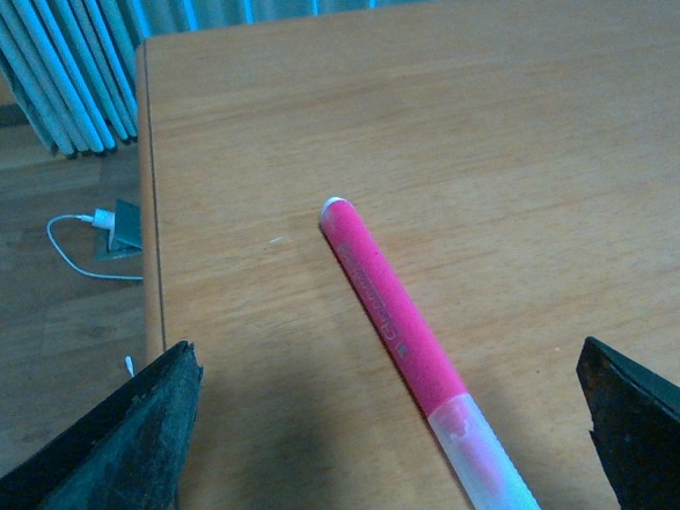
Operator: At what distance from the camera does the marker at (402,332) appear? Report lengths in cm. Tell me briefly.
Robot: About 15.3 cm.
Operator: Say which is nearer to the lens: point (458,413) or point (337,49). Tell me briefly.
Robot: That would be point (458,413).
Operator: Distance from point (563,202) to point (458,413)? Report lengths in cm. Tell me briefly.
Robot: About 12.8 cm apart.
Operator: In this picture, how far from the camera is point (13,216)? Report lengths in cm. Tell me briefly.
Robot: Point (13,216) sits about 96.1 cm away.
